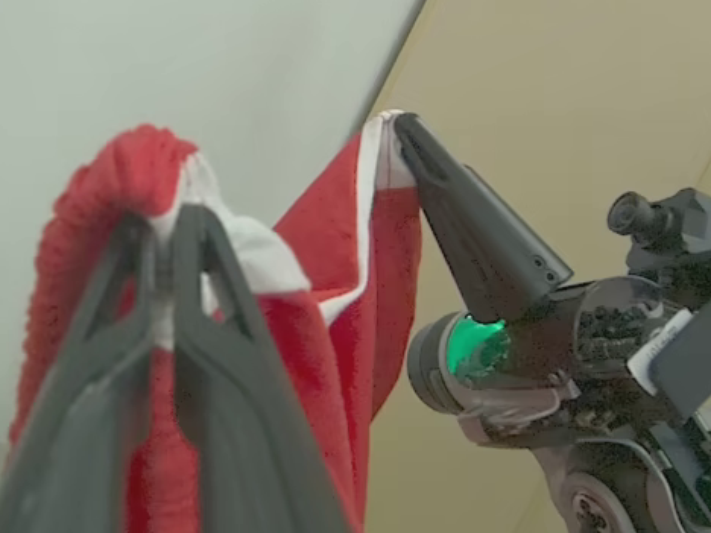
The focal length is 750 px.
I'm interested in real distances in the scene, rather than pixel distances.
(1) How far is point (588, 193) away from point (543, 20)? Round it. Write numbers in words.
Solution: Twenty-six centimetres
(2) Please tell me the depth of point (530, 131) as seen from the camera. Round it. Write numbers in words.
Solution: One hundred sixteen centimetres
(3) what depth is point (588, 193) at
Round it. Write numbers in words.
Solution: One hundred fourteen centimetres
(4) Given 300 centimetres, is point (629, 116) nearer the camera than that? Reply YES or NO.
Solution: YES
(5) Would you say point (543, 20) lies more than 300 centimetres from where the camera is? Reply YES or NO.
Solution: NO
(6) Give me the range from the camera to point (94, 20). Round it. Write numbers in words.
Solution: Seventy-two centimetres
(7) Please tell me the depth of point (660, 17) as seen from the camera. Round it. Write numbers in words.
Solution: One hundred twelve centimetres
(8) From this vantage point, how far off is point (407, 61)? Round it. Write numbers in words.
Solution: One hundred nineteen centimetres
